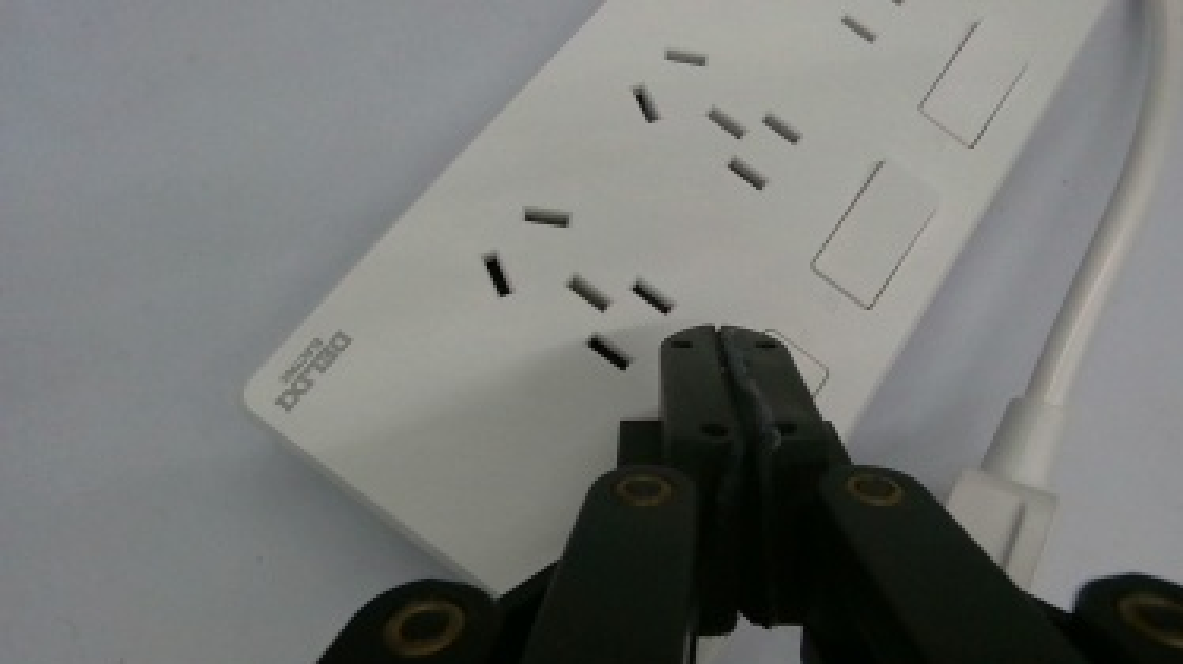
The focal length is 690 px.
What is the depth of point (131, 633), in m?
0.118
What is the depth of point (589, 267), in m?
0.120
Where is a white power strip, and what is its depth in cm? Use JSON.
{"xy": [738, 169], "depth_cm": 13.0}
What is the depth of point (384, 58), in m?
0.149
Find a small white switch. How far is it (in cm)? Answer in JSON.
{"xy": [985, 71], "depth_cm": 14.4}
